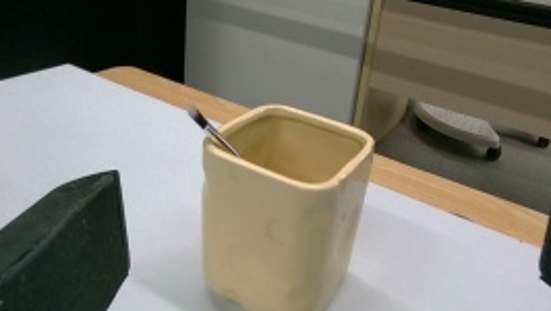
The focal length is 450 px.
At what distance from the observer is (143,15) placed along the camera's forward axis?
5.033 feet

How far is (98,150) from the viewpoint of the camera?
44.8 cm

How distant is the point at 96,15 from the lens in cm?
152.5

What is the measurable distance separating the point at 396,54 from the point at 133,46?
914 millimetres

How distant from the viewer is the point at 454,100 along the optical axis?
140.9 centimetres

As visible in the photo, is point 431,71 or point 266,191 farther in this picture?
point 431,71

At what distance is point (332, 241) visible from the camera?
9.64 inches

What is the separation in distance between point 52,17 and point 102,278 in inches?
61.49

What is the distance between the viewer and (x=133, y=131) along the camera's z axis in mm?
488

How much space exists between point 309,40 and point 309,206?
143.3 cm

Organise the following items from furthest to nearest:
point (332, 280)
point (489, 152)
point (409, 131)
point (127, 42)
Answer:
point (409, 131) → point (489, 152) → point (127, 42) → point (332, 280)

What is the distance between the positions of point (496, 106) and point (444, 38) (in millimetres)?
261

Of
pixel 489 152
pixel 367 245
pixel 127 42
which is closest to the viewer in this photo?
pixel 367 245

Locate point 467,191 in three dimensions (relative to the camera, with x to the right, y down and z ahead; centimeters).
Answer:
(20.4, 3.9, 47.1)

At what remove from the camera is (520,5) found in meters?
0.917

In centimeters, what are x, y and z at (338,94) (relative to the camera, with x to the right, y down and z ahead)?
(22.6, -21.7, 159.8)

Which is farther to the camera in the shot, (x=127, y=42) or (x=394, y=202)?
(x=127, y=42)

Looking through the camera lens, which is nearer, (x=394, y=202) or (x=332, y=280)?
(x=332, y=280)

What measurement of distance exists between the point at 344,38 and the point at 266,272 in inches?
53.36

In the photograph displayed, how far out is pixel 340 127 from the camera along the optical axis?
0.912ft

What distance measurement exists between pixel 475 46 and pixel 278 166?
119.7cm

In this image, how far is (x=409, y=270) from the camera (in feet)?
1.079

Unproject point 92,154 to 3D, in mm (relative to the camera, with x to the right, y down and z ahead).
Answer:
(-175, -1, 439)
